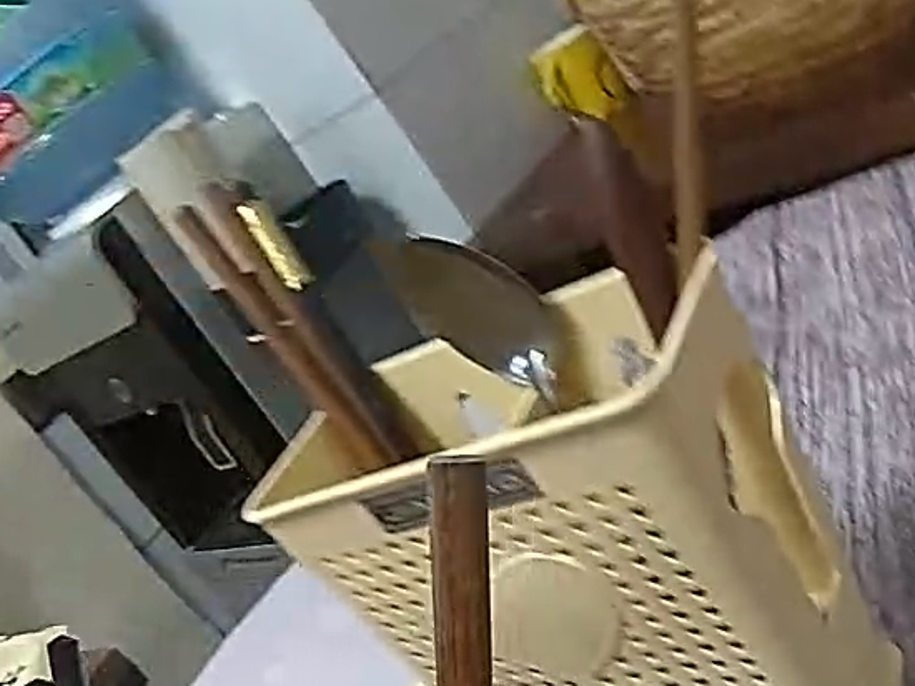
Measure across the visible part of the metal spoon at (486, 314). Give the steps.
Physical size ~ 6.1 cm
Edges: (396, 248), (567, 375)
Size in pixels = sqrt((567 - 396)**2 + (375 - 248)**2) = 213 px
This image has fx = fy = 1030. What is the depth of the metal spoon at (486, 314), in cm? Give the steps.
Depth = focal length * physical size / size in pixels = 1030 * 6.1 / 213 = 29.5 cm
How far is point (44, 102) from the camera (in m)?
0.965
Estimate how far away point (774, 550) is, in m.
0.241
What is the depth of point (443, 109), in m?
1.072
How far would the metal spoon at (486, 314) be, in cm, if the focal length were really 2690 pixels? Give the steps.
Depth = focal length * physical size / size in pixels = 2690 * 6.1 / 213 = 77.0 cm
